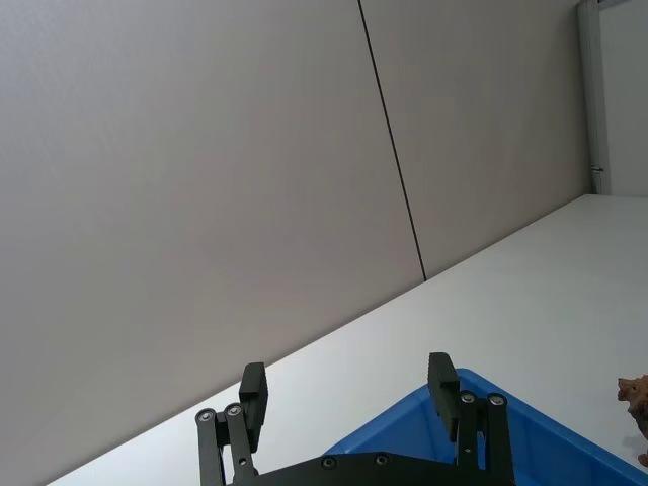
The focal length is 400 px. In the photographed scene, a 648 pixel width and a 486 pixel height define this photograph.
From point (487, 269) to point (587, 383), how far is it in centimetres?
27.0

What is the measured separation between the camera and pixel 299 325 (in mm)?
573

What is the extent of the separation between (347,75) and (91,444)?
0.567 m

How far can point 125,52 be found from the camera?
0.429 meters

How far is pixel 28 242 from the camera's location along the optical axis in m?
0.414

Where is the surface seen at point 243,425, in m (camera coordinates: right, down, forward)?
(-0.031, 0.071, 0.150)

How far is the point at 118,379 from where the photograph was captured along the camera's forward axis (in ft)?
1.555

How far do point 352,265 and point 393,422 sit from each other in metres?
0.309

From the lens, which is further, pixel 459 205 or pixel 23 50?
pixel 459 205

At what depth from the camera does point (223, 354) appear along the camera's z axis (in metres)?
0.529

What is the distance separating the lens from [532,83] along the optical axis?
2.249 ft

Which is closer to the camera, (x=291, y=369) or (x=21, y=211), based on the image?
(x=21, y=211)

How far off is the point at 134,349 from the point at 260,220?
8.64 inches

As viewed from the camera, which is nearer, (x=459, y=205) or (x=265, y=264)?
(x=265, y=264)

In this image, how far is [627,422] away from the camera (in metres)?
0.329

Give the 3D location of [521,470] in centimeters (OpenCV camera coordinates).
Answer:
(15.2, 18.1, 30.6)

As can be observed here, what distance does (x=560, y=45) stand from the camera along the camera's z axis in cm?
69.6

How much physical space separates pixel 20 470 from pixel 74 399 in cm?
8.8

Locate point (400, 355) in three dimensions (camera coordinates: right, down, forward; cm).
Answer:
(9.3, 14.8, 49.5)

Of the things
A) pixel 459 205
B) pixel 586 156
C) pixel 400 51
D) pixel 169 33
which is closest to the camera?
pixel 169 33

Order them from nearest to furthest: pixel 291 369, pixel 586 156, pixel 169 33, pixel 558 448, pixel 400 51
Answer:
pixel 558 448 → pixel 169 33 → pixel 291 369 → pixel 400 51 → pixel 586 156

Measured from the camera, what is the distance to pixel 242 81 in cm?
48.7

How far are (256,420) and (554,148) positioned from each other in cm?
77.6
